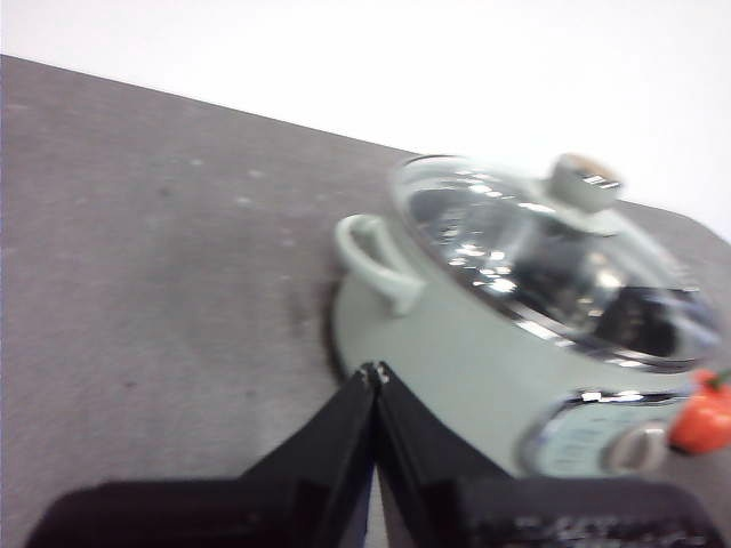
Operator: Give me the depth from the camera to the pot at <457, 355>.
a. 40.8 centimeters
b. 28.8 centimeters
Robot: b. 28.8 centimeters
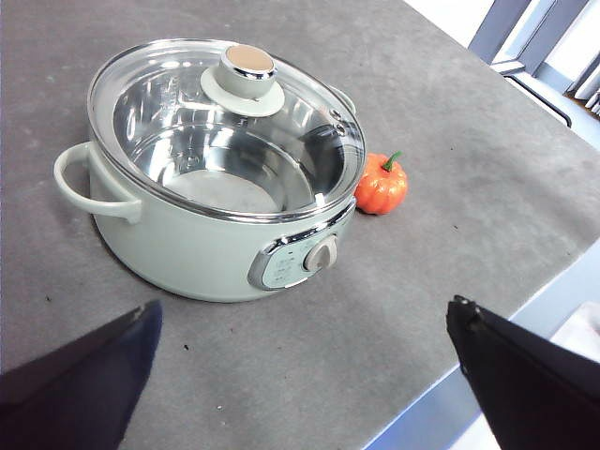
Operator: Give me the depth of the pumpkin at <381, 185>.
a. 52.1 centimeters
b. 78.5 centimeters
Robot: a. 52.1 centimeters
